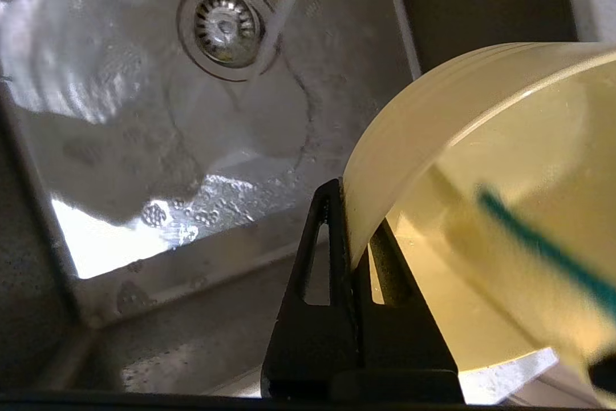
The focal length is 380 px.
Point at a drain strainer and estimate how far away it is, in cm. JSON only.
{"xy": [225, 25], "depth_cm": 43.6}
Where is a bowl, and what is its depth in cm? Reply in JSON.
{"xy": [502, 282], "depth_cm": 16.7}
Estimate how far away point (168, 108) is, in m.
0.417
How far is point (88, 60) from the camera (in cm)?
38.5
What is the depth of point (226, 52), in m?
0.439
